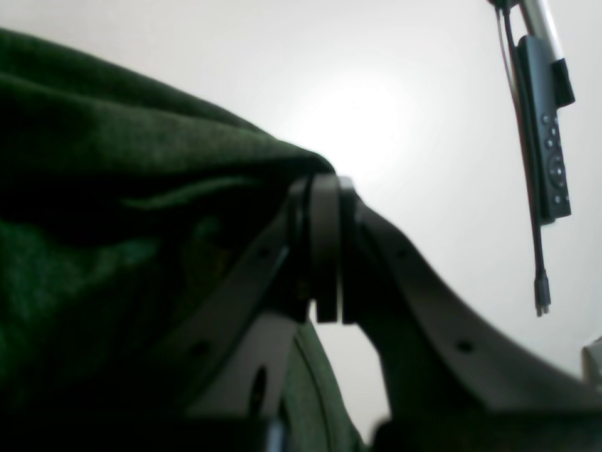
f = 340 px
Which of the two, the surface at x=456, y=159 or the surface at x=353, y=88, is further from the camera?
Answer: the surface at x=456, y=159
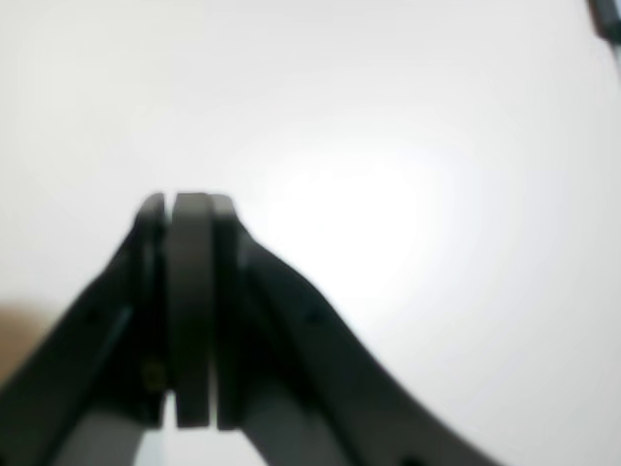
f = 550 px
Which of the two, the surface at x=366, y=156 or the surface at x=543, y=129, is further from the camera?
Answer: the surface at x=543, y=129
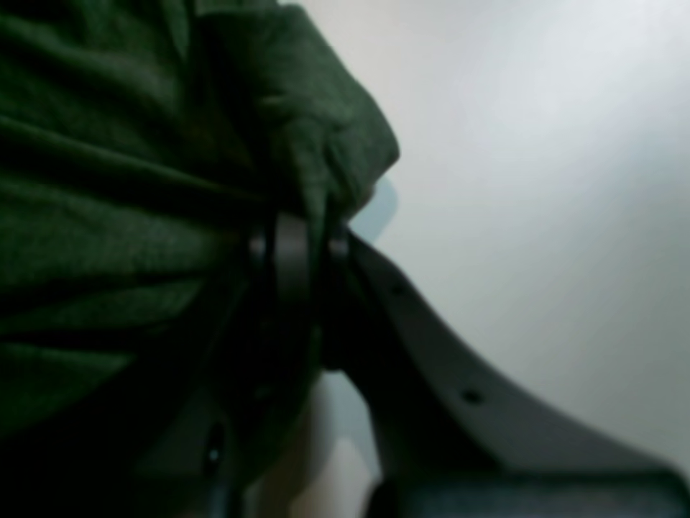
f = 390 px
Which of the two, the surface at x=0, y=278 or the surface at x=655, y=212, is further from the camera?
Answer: the surface at x=655, y=212
